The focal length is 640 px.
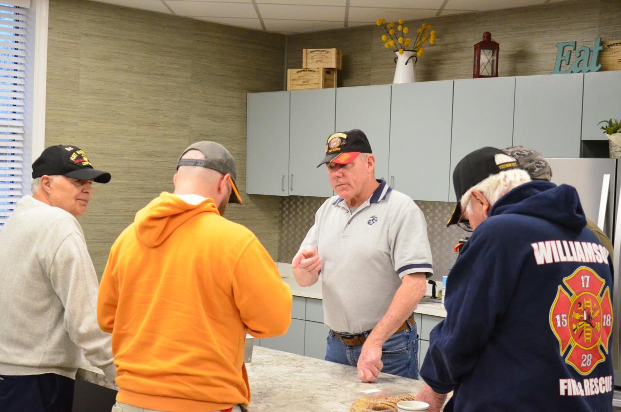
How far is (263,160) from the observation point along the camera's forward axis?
16.4ft

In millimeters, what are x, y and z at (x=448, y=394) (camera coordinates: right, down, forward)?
(435, 594, 2018)

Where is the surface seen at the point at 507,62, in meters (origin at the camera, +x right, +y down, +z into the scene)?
(1.32, -0.96, 4.30)

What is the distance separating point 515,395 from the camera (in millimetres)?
1393

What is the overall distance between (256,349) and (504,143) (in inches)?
84.7

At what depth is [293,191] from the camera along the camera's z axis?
4855mm

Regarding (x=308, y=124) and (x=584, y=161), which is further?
(x=308, y=124)

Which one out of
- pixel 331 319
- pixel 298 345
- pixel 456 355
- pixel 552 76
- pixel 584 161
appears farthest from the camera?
pixel 298 345

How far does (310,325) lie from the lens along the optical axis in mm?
4438

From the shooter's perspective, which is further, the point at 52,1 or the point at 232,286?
the point at 52,1

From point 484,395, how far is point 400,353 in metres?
1.07

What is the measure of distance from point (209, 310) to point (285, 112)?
3413 mm

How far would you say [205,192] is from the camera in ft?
5.69

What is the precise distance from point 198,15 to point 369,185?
2.54 m

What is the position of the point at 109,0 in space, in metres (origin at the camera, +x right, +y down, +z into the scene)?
(-1.32, -1.34, 4.19)

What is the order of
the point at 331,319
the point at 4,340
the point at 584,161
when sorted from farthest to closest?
the point at 584,161 → the point at 331,319 → the point at 4,340

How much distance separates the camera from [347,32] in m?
5.02

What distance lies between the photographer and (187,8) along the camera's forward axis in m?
4.38

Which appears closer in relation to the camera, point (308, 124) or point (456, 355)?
point (456, 355)

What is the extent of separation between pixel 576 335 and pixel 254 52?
4.13m

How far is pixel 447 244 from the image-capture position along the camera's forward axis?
178 inches

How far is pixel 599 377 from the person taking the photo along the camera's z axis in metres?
1.47

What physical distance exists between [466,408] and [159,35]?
380 cm
